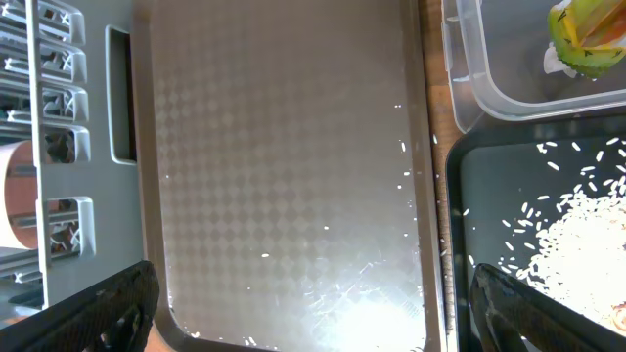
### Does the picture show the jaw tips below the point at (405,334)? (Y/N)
N

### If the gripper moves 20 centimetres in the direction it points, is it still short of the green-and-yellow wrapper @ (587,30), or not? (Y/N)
N

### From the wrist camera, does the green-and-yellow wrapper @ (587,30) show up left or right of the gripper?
Right

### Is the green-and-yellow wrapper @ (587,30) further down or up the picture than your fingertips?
Up

